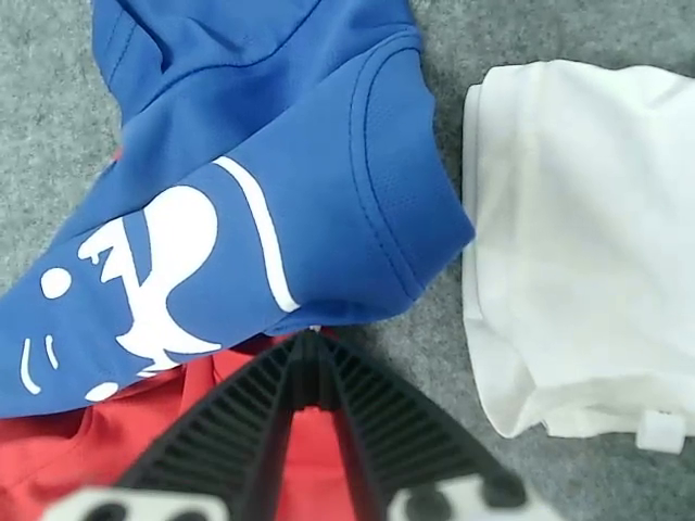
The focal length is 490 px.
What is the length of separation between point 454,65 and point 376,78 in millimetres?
56

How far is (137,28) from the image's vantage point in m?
0.188

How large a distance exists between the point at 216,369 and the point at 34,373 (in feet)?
0.202

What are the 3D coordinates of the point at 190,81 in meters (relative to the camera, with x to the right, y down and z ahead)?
(-0.055, -0.063, 0.173)

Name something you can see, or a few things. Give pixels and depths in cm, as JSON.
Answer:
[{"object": "red shirt", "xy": [65, 457], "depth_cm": 16.4}]

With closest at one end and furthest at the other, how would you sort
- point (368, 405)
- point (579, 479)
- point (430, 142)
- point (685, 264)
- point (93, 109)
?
point (368, 405) < point (430, 142) < point (685, 264) < point (579, 479) < point (93, 109)

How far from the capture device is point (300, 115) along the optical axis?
15.0cm

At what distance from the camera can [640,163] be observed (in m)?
0.155

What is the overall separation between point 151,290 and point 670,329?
0.168 m

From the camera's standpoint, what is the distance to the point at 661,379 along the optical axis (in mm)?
164

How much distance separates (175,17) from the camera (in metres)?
0.193

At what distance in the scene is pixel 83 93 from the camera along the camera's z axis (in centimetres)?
21.2

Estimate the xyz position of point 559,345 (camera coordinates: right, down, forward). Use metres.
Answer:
(0.072, 0.029, 0.166)

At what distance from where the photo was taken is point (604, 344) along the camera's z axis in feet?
0.540

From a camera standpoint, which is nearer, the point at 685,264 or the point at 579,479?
the point at 685,264

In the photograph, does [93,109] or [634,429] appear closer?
[634,429]

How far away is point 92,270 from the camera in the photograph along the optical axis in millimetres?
160

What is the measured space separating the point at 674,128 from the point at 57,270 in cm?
20.5
